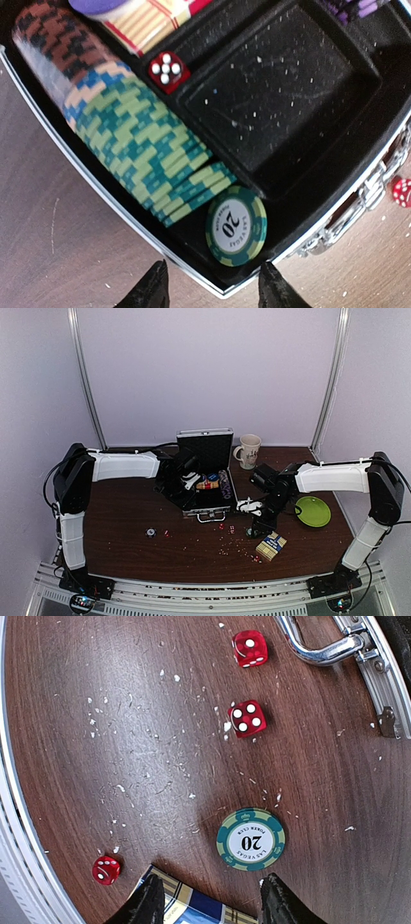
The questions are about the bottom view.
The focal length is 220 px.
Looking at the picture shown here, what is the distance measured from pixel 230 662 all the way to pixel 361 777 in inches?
4.12

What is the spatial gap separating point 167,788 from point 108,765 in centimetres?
4.2

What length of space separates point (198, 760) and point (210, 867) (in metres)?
0.070

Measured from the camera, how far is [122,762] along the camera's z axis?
128 millimetres

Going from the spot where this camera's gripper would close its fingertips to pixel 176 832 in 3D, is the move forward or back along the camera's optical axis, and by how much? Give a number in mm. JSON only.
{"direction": "forward", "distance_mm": 38}

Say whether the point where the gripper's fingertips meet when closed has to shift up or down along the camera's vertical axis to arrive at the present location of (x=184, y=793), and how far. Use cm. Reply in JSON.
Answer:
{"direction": "up", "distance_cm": 4.0}

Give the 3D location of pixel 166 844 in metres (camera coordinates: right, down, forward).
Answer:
(-0.027, 0.049, 0.133)

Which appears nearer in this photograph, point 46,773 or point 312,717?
point 312,717

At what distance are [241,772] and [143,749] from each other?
59 millimetres

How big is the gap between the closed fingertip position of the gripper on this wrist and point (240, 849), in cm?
3.3

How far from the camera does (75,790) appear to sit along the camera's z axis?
0.136m

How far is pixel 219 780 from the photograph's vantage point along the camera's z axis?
12.2 cm

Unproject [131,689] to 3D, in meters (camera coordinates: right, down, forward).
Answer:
(-0.047, -0.048, 0.120)

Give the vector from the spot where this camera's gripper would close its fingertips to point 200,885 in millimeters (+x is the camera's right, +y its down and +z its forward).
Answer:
(-7, 26, 43)

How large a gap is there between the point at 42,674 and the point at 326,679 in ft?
0.663

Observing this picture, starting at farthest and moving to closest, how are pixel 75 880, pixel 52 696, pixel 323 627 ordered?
pixel 75 880, pixel 52 696, pixel 323 627

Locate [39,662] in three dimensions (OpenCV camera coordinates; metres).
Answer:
(-0.138, -0.086, 0.125)

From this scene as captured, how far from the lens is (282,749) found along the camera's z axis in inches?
4.55

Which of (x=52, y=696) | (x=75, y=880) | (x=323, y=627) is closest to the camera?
(x=323, y=627)

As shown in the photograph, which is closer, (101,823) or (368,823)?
(368,823)

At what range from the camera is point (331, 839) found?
119 millimetres

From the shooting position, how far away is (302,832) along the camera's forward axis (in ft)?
0.397

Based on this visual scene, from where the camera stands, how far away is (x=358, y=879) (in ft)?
0.397

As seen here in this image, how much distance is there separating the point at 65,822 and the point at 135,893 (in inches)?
4.27

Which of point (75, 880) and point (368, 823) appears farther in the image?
point (75, 880)

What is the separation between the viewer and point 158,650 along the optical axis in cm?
11.5

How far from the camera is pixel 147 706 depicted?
0.121m
